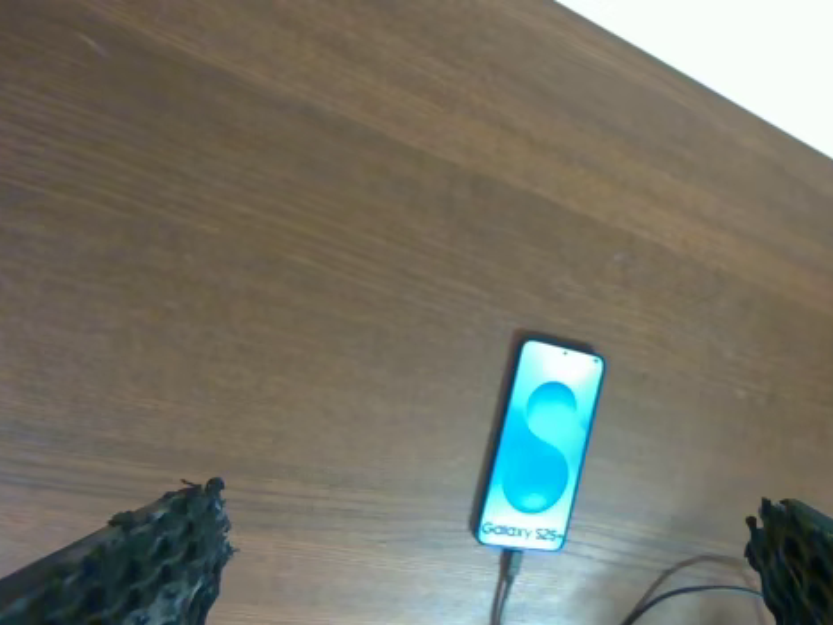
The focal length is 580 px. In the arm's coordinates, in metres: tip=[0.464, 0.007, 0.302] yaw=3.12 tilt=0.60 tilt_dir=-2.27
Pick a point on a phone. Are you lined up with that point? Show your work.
Phone: at (558, 376)
Where the gripper would land if lowered straight down: (310, 370)
Offset right in the picture ~ 0.181 m
Offset up in the picture ~ -0.007 m
Picture right, in the arm's axes = (cos(yaw), sin(yaw)) = (cos(3.12), sin(3.12)) = (-1.000, 0.022)
Picture up, in the arm's axes = (-sin(yaw), cos(yaw)) = (-0.022, -1.000)
Move = offset right * picture right + offset up * picture up = 0.181 * (-1.000, 0.022) + (-0.007) * (-0.022, -1.000) = (-0.181, 0.011) m
New position = tip + move = (0.464, 0.007) + (-0.181, 0.011) = (0.283, 0.018) m
Length of the move = sqrt((-0.181)**2 + 0.011**2) = 0.181 m
Lined up (within 0.02 m)? 0.181 >= 0.02, so no
